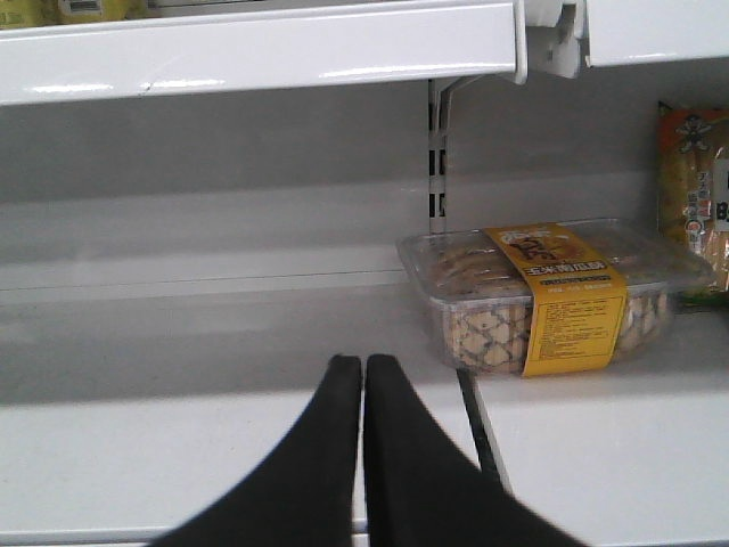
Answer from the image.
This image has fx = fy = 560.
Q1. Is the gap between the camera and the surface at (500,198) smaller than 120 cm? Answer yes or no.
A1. yes

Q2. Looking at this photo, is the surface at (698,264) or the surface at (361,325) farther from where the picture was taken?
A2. the surface at (361,325)

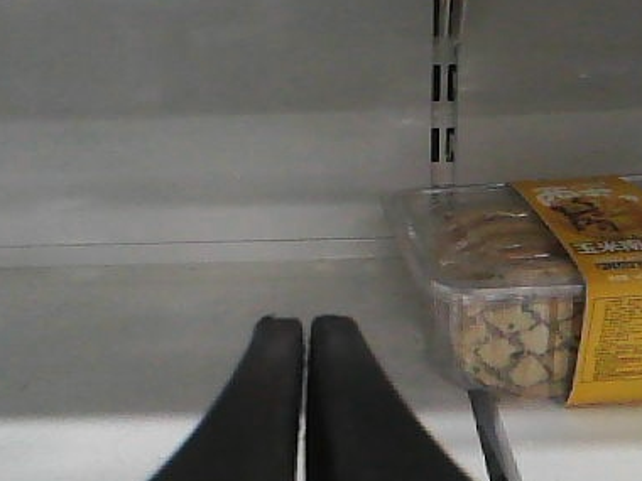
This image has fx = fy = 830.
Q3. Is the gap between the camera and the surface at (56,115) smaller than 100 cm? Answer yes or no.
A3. yes

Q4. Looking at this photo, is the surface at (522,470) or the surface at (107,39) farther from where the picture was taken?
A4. the surface at (107,39)

